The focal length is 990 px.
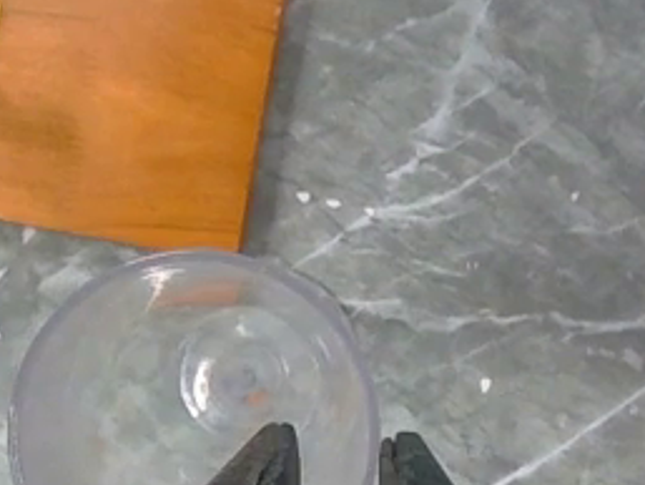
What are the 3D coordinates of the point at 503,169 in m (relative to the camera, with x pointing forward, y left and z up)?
(0.356, -0.065, 0.026)

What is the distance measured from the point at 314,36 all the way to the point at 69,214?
0.107 meters

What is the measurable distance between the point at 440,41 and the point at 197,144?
9.6 cm

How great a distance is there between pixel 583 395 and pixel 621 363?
0.059ft

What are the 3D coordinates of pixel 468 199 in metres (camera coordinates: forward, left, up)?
(0.355, -0.052, 0.015)

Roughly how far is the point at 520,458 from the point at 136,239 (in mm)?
154

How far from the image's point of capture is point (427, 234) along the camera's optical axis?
0.354 meters

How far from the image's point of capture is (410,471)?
119 millimetres

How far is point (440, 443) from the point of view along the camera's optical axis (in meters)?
0.347

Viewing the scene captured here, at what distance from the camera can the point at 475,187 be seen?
0.355 m

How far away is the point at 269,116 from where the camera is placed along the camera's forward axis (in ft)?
1.178

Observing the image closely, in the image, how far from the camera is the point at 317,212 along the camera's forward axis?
14.00 inches

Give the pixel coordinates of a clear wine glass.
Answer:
(197, 400)

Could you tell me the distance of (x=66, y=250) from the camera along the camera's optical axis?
0.356m

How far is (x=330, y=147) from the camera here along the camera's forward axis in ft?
1.173
